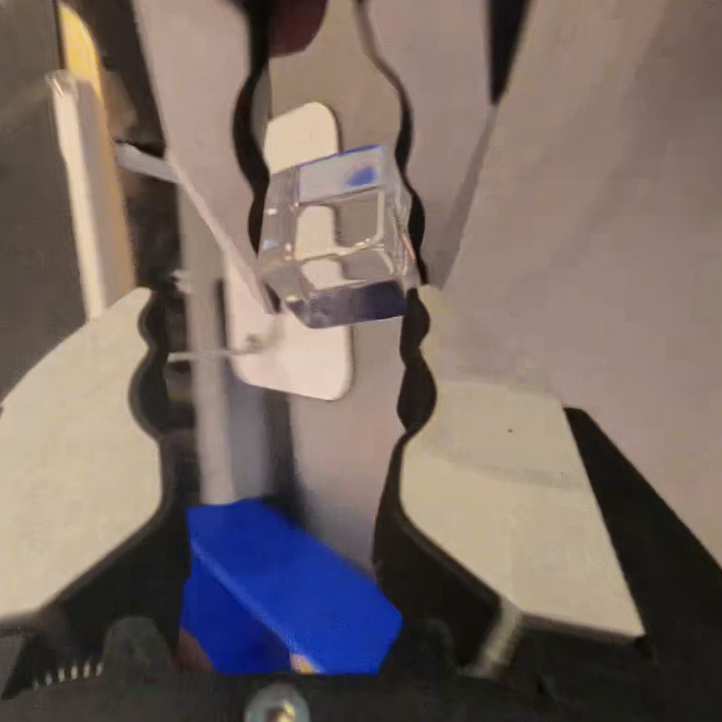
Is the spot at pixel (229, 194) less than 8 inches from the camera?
Yes
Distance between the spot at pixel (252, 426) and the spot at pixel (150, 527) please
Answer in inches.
18.6 inches
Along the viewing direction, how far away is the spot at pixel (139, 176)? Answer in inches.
90.9 inches
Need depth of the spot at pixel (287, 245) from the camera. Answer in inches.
5.9 inches
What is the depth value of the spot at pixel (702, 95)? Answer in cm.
24.6 centimeters
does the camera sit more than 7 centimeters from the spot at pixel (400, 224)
Yes
